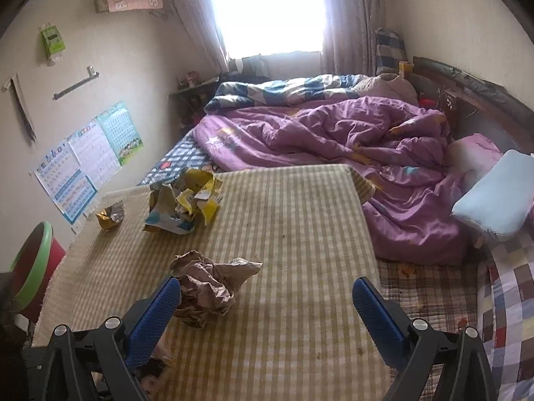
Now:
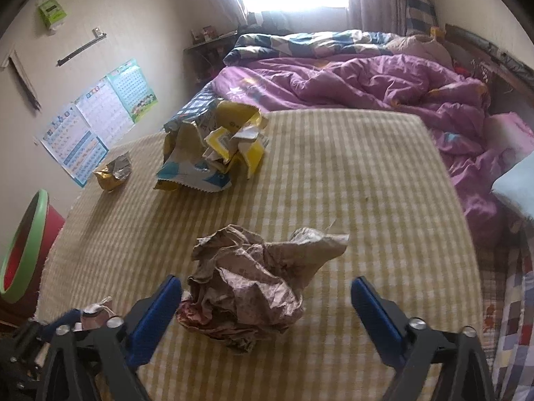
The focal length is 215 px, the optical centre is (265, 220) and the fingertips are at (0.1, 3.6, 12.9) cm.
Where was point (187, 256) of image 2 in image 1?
[164, 275]
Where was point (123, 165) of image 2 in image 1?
[118, 210]
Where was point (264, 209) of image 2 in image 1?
[214, 245]
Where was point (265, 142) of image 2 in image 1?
[219, 198]
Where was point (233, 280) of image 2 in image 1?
[195, 281]
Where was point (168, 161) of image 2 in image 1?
[152, 211]
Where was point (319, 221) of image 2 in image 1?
[248, 252]
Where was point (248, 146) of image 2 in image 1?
[204, 203]
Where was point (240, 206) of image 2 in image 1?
[199, 243]
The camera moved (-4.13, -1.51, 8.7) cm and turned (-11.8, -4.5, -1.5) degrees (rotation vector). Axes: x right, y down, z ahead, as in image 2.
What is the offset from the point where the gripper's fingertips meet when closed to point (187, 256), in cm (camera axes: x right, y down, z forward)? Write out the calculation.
Same point in image 1: (164, 275)
Lens distortion: too large to triangulate
Depth by eye ≈ 16.8 cm
Right of the camera ≈ -6.5 cm
Down from the camera ≈ 3.0 cm
From the fingertips = (right, down, depth) - fingertips = (-6.5, 3.0, 16.8) - (0.1, 3.6, 12.9) = (-6.6, -0.6, 3.9) cm
Would closing now pinch that exact spot? no
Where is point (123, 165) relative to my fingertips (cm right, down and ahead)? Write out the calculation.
Same point in image 1: (118, 210)
Lens distortion: too large to triangulate
Depth by eye ≈ 25.1 cm
Right of the camera ≈ -20.2 cm
Down from the camera ≈ -7.8 cm
From the fingertips = (right, down, depth) - fingertips = (-20.2, -7.8, 25.1) - (0.1, 3.6, 12.9) = (-20.3, -11.4, 12.2) cm
Would closing now pinch that exact spot? no
